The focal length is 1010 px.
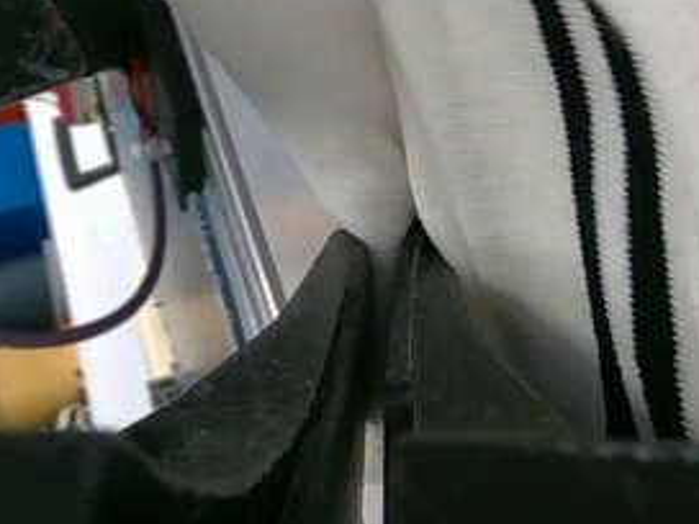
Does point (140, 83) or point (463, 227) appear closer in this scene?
point (463, 227)

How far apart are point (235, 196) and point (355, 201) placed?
21.1 centimetres

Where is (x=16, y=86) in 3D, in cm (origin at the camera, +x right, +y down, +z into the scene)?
(-4.0, -2.1, 12.4)

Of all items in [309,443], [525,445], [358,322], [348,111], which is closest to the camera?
[525,445]

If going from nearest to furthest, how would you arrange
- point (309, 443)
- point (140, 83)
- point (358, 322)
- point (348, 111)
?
point (309, 443) → point (358, 322) → point (348, 111) → point (140, 83)

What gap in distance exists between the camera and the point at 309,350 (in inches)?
3.89

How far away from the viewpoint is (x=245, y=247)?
0.347 meters

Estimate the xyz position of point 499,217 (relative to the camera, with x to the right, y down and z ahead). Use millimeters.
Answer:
(16, -5, 110)

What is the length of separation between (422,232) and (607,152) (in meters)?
0.053

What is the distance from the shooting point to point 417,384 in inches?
3.55

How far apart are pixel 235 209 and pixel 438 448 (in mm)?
317

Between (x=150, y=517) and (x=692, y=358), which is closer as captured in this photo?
(x=150, y=517)

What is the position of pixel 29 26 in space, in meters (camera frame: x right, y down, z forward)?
(-0.037, -0.028, 0.118)

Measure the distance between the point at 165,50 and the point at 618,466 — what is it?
37.5 centimetres

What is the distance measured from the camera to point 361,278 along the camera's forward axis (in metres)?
0.122

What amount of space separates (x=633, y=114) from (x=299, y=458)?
38 mm

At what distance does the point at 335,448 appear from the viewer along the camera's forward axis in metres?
0.074

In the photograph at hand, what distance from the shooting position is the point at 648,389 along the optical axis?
3.58 inches

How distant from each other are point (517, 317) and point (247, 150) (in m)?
0.206

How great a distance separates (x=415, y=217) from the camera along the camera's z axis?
138 millimetres

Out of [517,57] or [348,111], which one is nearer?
[517,57]

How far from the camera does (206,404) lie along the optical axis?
0.284ft

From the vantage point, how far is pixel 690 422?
0.282 feet
